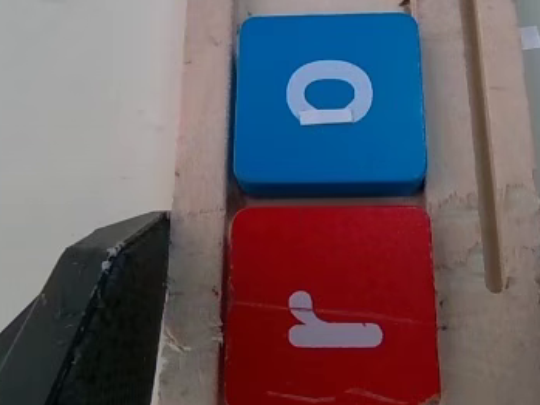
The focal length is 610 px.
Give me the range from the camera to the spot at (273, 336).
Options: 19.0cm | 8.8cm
8.8cm
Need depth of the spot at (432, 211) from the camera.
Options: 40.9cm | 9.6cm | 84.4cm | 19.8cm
9.6cm
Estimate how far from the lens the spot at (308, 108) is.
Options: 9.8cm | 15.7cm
9.8cm
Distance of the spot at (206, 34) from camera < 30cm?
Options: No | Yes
Yes
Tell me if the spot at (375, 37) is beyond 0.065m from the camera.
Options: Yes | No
Yes
